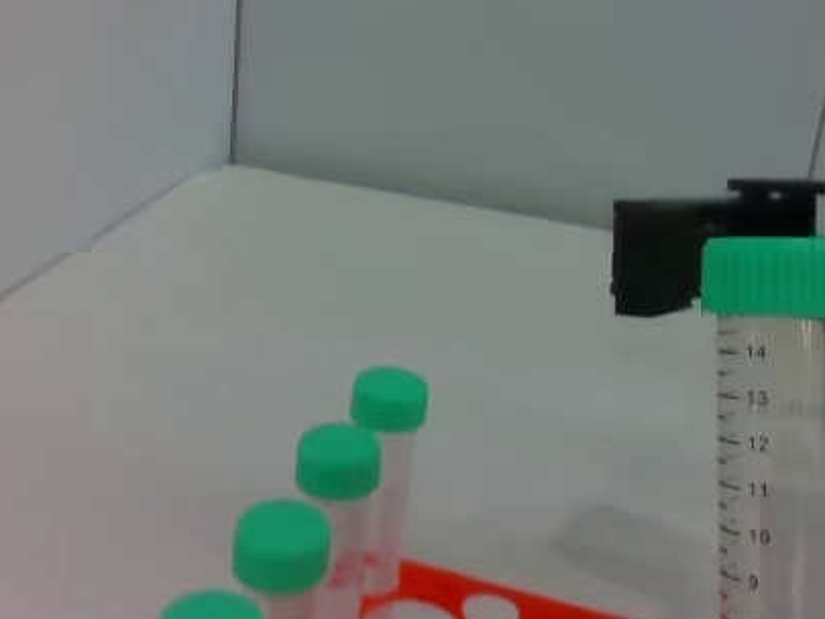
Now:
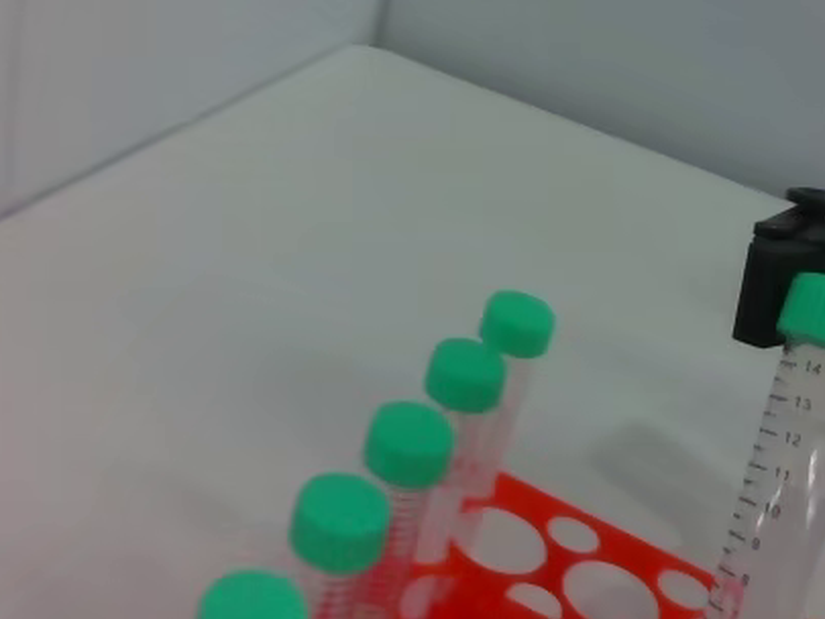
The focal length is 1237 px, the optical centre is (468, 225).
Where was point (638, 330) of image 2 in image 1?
[537, 394]
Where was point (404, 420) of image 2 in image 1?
[272, 520]
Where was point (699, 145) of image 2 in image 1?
[569, 203]
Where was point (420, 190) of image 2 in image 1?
[293, 296]
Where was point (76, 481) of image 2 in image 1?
out of view
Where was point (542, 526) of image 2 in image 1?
[456, 609]
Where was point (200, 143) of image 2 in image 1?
[52, 291]
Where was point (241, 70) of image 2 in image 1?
[86, 209]
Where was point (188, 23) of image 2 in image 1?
[18, 169]
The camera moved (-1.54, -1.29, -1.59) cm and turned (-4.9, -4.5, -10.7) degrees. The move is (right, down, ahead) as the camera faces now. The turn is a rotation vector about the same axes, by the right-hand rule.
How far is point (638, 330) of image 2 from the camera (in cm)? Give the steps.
Match in image 1: (537, 394)
Lens distortion: small
Without the rotation = (537, 394) rotated by (4.9, 4.5, 10.7) degrees = (611, 307)
Disparity in x = 611 − 638 = -27 px
Pixels from centre = 611 − 468 = 143 px
Depth = (focal length × move right − pixels from centre × move ahead) ÷ disparity = (1237 × (-1.54) − 143 × (-1.59)) ÷ (-27) = (-1904.98 − (-227.37)) ÷ (-27) = -1677.61 ÷ (-27) = 62.1 cm
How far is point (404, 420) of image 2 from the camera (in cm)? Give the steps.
Match in image 1: (272, 520)
Lens distortion: small
Without the rotation = (272, 520) rotated by (4.9, 4.5, 10.7) degrees = (332, 377)
Disparity in x = 332 − 404 = -72 px
Pixels from centre = 332 − 468 = -136 px
Depth = (focal length × move right − pixels from centre × move ahead) ÷ disparity = (1237 × (-1.54) − (-136) × (-1.59)) ÷ (-72) = (-1904.98 − 216.24) ÷ (-72) = -2121.22 ÷ (-72) = 29.5 cm
